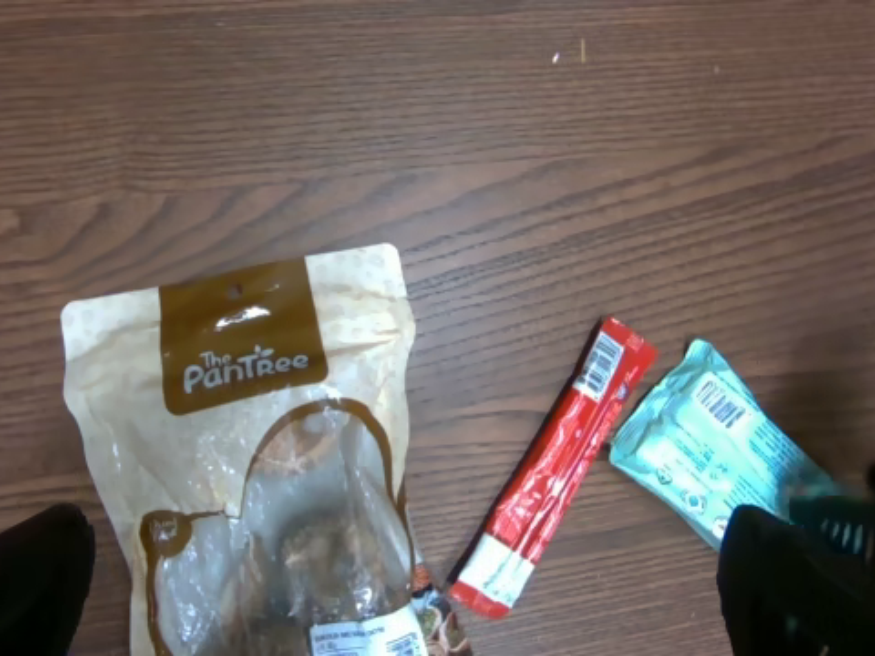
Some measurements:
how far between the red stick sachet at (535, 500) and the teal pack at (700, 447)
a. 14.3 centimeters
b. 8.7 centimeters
b.

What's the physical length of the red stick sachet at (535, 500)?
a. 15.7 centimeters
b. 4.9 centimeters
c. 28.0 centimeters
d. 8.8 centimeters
a.

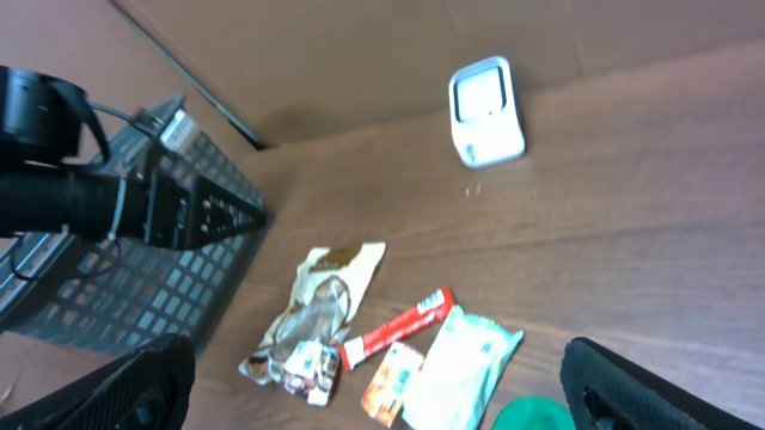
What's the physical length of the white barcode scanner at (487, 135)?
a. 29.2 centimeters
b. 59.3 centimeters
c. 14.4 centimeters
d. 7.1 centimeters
c.

